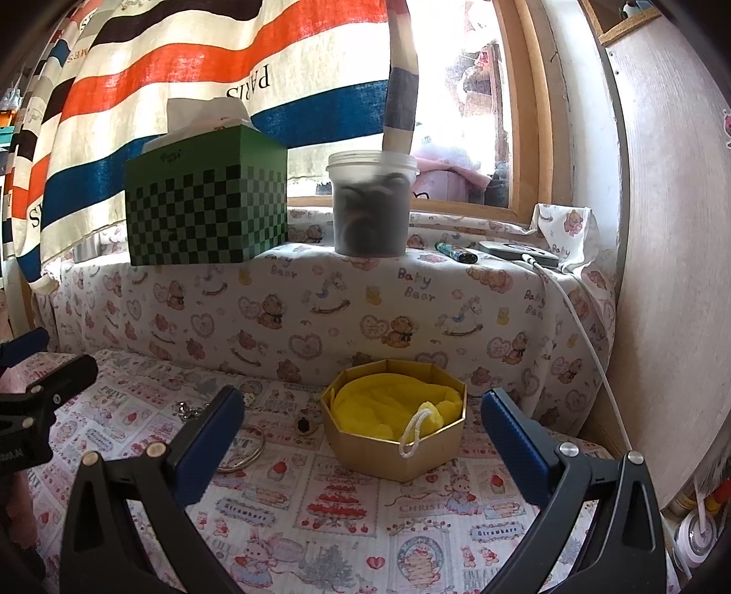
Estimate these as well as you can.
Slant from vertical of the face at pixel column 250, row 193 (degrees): 1
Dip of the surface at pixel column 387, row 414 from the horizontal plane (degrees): 8
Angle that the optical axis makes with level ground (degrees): 16
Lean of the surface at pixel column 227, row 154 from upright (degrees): 4
